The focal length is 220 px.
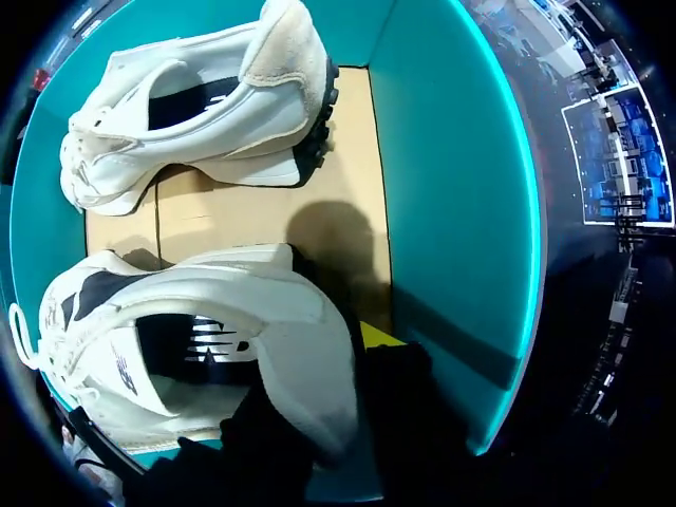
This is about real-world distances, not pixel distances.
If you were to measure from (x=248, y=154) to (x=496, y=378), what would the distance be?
16.8cm

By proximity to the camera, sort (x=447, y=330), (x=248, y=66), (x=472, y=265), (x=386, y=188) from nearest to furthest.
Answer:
(x=248, y=66)
(x=472, y=265)
(x=447, y=330)
(x=386, y=188)

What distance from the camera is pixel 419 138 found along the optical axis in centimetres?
11.4

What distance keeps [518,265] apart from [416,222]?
0.079 meters

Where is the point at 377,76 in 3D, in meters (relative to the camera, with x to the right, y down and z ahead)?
(0.030, -0.145, 0.154)

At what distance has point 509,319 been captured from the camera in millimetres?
62

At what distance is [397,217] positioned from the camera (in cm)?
16.2

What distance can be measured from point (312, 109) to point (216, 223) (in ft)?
0.396

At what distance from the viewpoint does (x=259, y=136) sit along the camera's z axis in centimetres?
9.7

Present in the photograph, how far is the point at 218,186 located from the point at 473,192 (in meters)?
0.180

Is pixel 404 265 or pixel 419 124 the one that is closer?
pixel 419 124

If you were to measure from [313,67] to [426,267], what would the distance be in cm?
12.3

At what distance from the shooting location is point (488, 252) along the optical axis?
74 mm

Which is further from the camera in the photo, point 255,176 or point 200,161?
point 255,176

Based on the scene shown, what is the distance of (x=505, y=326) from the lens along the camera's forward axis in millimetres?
64

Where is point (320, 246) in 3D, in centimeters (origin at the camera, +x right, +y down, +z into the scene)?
(-1.8, 0.3, 17.7)

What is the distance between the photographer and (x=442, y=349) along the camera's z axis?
110 millimetres

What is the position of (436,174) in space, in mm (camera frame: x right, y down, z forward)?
(48, -35, 105)

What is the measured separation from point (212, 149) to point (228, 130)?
0.017m

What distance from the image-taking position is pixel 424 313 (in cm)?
13.3

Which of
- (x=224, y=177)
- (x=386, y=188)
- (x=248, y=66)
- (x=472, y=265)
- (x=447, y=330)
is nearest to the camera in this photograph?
(x=248, y=66)

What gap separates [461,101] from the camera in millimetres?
72
